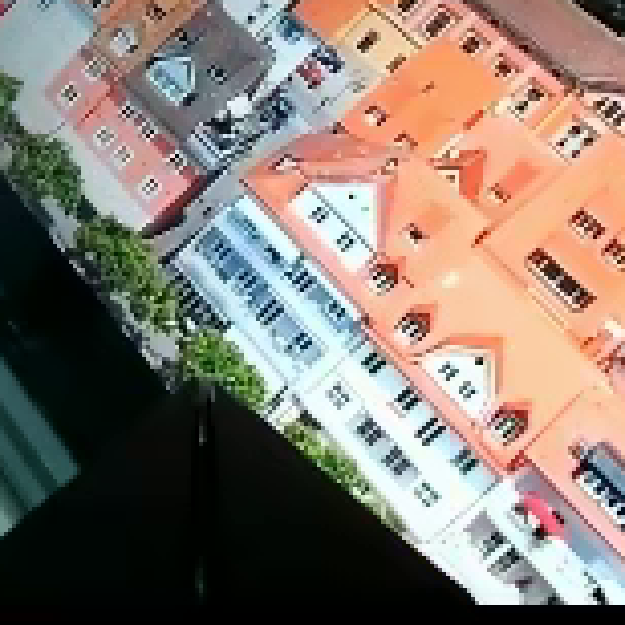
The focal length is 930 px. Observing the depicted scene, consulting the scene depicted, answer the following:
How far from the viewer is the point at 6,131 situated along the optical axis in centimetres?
52.2

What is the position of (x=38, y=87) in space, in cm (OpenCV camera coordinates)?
(-15.7, -13.0, 52.0)

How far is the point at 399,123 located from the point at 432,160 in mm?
25

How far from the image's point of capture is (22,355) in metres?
0.50

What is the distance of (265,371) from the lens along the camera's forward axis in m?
0.45

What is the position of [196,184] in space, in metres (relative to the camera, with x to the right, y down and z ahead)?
(-0.060, -0.066, 0.478)

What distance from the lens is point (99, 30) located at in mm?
513

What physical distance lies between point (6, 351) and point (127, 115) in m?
0.15

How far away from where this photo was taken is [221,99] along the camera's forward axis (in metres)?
0.48

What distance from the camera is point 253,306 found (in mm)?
457

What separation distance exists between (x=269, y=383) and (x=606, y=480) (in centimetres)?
15.2

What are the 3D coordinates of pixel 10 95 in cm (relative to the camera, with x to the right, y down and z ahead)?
(-17.5, -12.7, 52.5)

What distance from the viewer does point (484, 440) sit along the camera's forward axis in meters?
0.41

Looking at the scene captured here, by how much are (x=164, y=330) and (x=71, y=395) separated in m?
0.07

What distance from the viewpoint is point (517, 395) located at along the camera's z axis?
41.3 centimetres

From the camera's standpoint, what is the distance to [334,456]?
0.43 meters

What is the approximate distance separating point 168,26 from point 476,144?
182 millimetres

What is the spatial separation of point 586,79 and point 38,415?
0.32 meters
